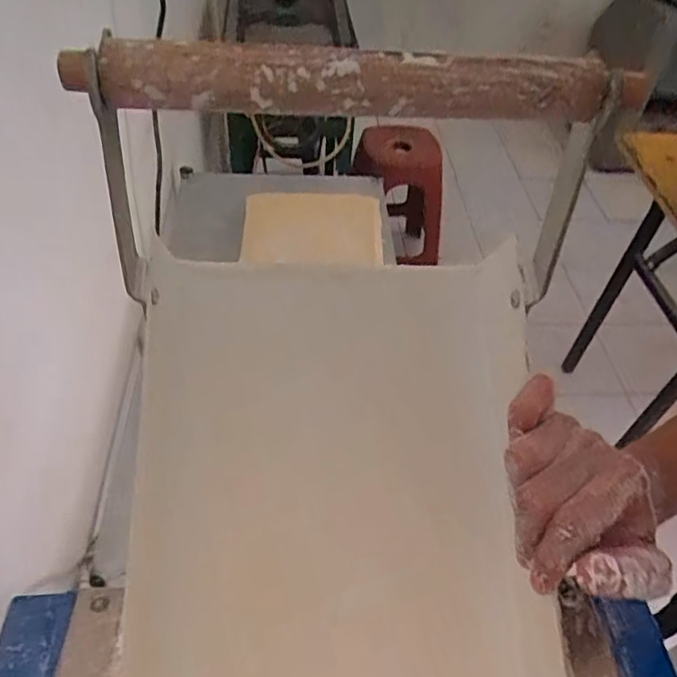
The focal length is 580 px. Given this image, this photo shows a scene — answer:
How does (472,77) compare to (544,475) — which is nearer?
(472,77)

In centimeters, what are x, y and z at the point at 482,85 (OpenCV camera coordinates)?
(6.6, -11.6, 26.6)

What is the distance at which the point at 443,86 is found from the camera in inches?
10.43

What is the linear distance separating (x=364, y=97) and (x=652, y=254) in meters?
1.401

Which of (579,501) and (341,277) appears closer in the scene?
(579,501)

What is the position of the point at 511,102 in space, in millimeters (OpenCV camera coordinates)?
(82, -112, 275)

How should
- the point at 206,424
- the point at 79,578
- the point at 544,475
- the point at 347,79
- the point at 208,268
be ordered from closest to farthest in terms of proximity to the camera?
the point at 347,79
the point at 544,475
the point at 208,268
the point at 206,424
the point at 79,578

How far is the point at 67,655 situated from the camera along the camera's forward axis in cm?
29.3

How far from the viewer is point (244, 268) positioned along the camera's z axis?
0.414 metres

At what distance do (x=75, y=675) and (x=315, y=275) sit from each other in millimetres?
278

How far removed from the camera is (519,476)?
0.968 feet

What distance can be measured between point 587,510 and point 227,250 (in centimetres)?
90.2

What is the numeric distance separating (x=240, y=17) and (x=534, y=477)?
25.0 centimetres

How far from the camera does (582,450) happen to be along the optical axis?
0.303 metres

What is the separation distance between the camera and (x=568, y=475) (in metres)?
0.296

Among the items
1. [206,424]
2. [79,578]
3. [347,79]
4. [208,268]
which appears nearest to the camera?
[347,79]

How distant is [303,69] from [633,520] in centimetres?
27.4

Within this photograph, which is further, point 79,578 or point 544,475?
point 79,578

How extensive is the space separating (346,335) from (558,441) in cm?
19.9

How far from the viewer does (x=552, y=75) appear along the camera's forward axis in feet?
0.884

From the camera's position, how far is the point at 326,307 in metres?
0.442

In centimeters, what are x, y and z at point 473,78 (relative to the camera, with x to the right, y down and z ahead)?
(6.2, -11.9, 26.5)

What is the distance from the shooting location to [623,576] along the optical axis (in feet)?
0.866
